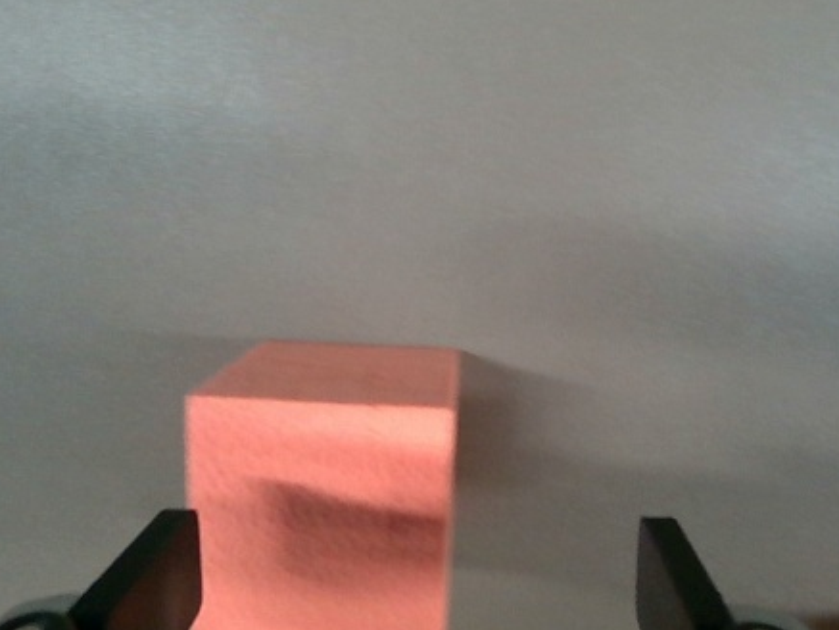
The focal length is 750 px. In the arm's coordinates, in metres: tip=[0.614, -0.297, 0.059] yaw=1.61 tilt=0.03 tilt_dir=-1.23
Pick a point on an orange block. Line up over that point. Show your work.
Orange block: pixel (325, 517)
Going straight down, the gripper lands at: (421, 547)
Offset right in the picture ≈ -0.022 m
Offset up in the picture ≈ 0.008 m
Picture right, in the arm's axes = (cos(yaw), sin(yaw)) = (cos(1.61), sin(1.61)) = (-0.039, 0.999)
Picture up, in the arm's axes = (-sin(yaw), cos(yaw)) = (-0.999, -0.039)
Move = offset right * picture right + offset up * picture up = -0.022 * (-0.039, 0.999) + 0.008 * (-0.999, -0.039) = (-0.007, -0.022) m
Target = tip + move = (0.614, -0.297) + (-0.007, -0.022) = (0.607, -0.319) m
Distance to move = sqrt((-0.007)^2 + (-0.022)^2) = 0.023 m
Already lined up (within 0.02 m)? 0.023 >= 0.02, so no
